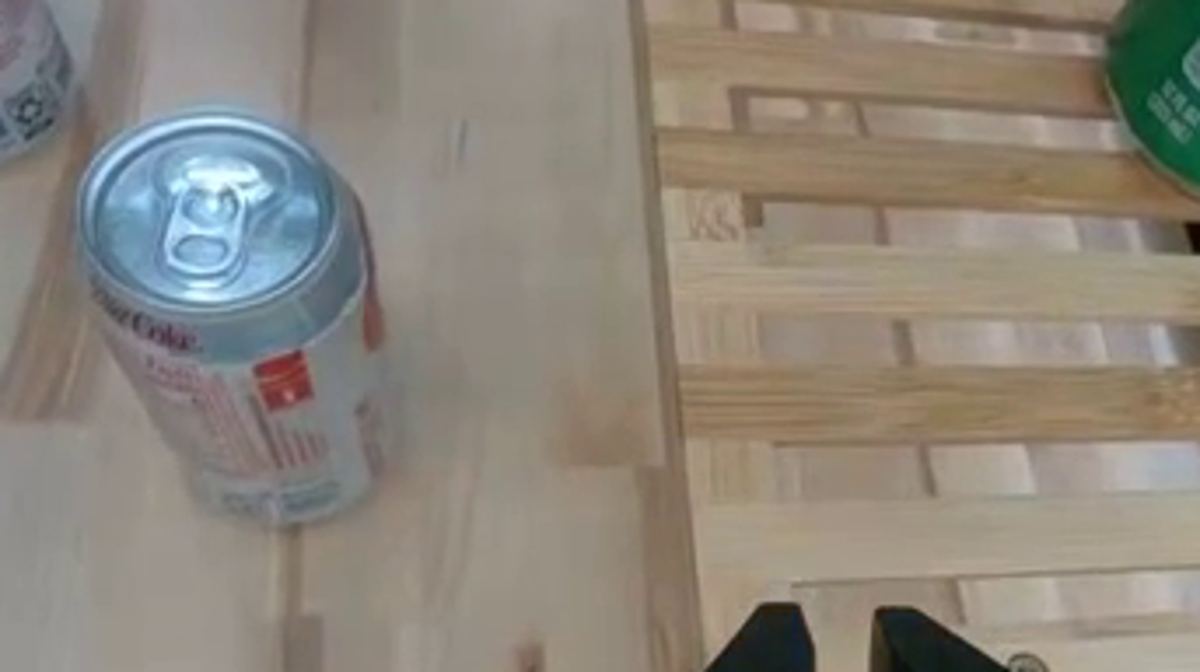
Would tapping the silver can @ <222, 222> from the left move it closer to the middle of the image? Return JSON.
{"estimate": "yes"}

Would turning the camera right swing it away from or toward the silver can @ <222, 222>? Return JSON.
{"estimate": "away from"}

